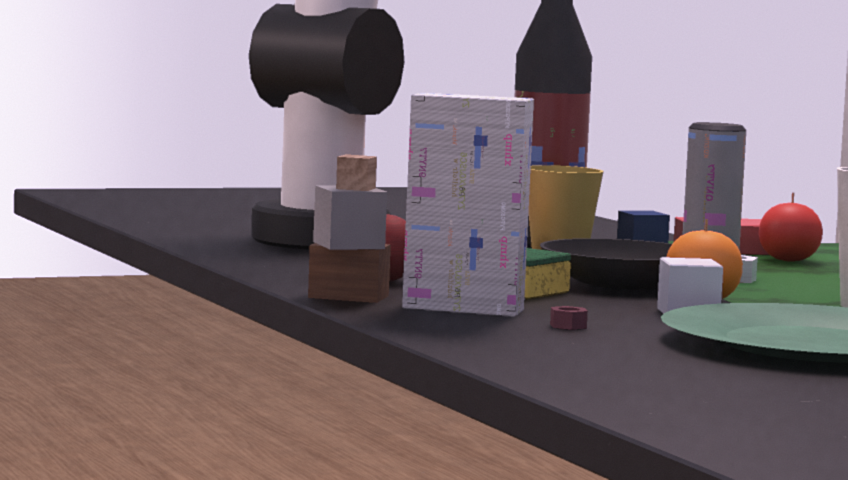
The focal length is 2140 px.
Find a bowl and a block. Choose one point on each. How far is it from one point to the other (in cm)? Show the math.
Bowl: pixel (612, 268), depth ~ 179.3 cm
Block: pixel (350, 218), depth ~ 168.3 cm
Difference across the image ~ 21.9 cm
Depth difference = 179.3 - 168.3 = 11.0 cm
Distance = sqrt(difference across the image**2 + depth difference**2) = sqrt(21.9**2 + 11.0**2) = 24.5 cm
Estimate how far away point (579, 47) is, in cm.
210.5
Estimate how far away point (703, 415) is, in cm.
129.8
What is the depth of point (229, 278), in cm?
181.0
